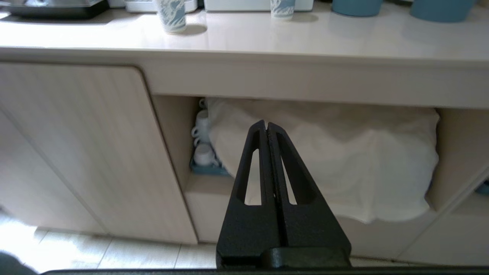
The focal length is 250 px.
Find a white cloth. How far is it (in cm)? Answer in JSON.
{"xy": [364, 144], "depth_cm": 73.7}
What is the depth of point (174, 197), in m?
0.831
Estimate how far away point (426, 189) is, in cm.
77.2
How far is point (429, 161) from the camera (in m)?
0.756
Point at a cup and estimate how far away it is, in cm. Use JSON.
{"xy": [169, 19], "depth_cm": 53.2}
